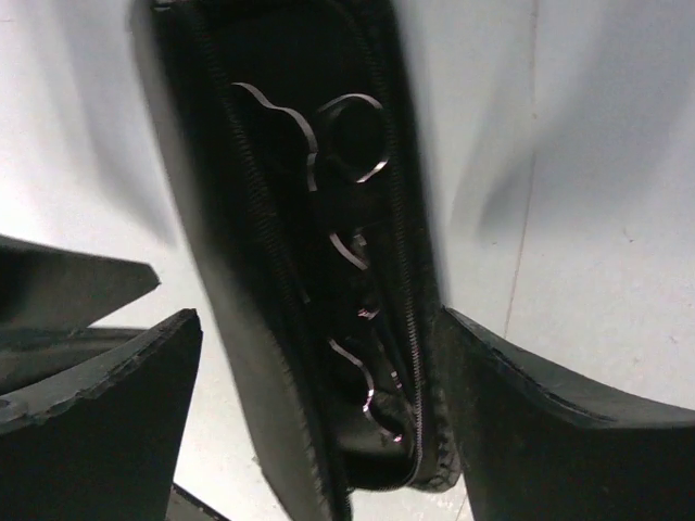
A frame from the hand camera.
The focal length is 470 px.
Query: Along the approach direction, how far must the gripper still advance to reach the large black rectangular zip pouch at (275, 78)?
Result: 74 millimeters
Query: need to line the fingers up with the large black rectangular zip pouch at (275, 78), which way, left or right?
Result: left
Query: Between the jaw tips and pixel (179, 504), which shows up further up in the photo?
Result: the jaw tips
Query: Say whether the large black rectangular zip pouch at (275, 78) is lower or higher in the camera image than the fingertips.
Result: higher
